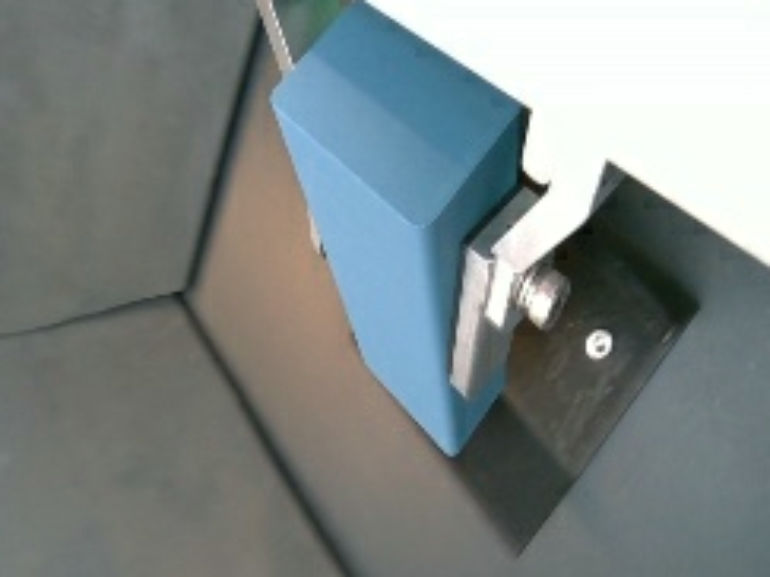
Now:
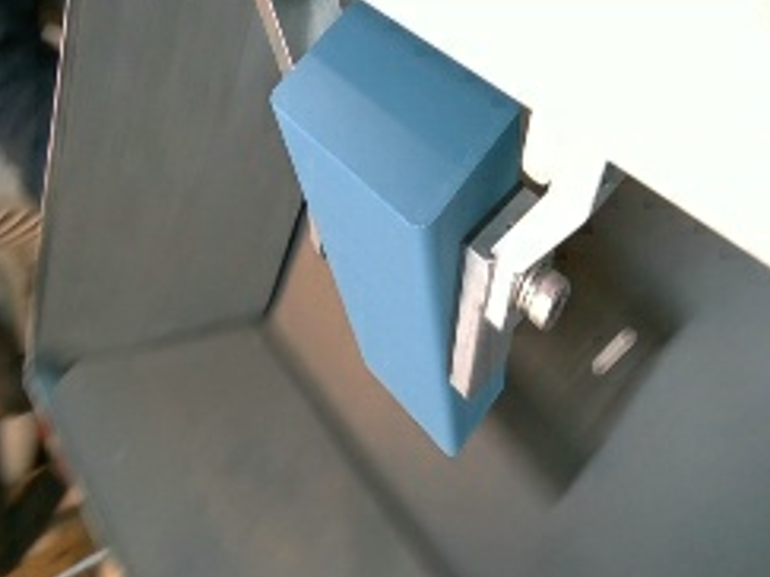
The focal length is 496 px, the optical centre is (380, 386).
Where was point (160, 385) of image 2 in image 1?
[58, 373]
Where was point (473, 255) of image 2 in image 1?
moved
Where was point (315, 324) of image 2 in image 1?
[239, 304]
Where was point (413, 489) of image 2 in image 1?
[349, 514]
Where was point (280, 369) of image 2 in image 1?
[201, 358]
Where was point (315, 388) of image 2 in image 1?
[240, 382]
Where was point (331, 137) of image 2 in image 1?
moved
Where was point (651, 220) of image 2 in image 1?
hidden
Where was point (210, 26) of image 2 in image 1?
out of view
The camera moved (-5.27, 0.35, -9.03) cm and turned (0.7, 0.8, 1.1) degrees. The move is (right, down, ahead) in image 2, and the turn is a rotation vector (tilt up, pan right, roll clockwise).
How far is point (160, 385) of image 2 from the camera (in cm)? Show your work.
Match in image 1: (58, 373)
Lens distortion: small
With the camera's turn undone = (58, 373) rotated by (-0.7, -0.8, -1.1) degrees = (48, 385)
Parallax in x = 48 − 160 = -112 px
Pixels from centre = 48 − 380 = -332 px
Depth = (focal length × move right − pixels from centre × move ahead) ÷ parallax = (496 × (-5.27) − (-332) × (-9.03)) ÷ (-112) = (-2613.92 − 2997.96) ÷ (-112) = -5611.88 ÷ (-112) = 50.1 cm
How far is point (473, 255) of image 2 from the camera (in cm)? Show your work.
Match in image 1: it moved, so can't triangulate
Depth ≈ 10.8 cm
